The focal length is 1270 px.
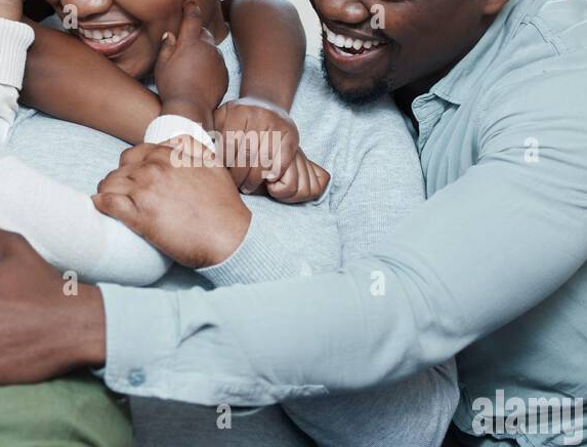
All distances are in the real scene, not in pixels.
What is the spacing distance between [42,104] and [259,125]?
0.24m

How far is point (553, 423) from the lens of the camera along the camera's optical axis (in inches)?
52.9

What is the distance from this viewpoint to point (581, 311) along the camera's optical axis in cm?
134

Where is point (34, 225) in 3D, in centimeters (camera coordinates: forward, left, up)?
(107, 22, 0)

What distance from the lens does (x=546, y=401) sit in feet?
4.43

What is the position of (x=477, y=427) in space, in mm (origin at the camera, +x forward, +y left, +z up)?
(1366, -195, -215)

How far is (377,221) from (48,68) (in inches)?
14.8

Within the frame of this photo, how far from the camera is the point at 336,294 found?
106cm

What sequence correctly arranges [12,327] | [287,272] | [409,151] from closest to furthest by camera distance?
[12,327], [287,272], [409,151]

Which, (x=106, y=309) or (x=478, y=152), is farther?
(x=478, y=152)

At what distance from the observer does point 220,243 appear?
1.13 metres

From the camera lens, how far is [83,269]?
1.10 metres

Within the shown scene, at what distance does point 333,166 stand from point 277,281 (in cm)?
29

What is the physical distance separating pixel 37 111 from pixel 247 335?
456 millimetres

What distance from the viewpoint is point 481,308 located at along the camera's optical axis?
3.71 ft

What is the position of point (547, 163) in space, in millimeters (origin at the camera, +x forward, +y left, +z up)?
(1191, -235, 56)

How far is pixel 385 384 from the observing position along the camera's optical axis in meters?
1.12

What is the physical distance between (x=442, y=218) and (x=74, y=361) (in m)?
0.35

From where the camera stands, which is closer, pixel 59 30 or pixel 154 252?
pixel 154 252

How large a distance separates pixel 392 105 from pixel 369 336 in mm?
461

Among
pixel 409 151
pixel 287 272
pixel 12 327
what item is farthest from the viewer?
pixel 409 151

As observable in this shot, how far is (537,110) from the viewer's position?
4.04 feet

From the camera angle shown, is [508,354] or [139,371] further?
[508,354]
